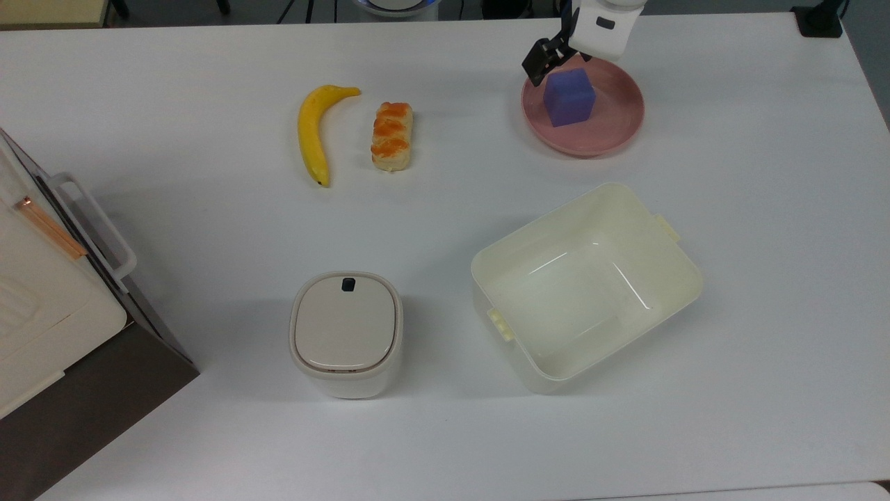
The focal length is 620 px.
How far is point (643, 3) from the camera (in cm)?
71.2
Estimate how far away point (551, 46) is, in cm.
81.2
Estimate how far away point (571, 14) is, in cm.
77.2
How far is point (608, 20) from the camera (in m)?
0.713
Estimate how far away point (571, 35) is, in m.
0.726
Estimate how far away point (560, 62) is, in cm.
84.7
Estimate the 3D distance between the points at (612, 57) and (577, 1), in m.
0.078
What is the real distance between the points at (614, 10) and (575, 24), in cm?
4.6
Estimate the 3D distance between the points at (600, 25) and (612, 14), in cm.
1.9
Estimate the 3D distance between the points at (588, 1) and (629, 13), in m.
0.050
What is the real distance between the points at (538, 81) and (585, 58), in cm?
9.3
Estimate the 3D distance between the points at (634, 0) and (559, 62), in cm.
16.2
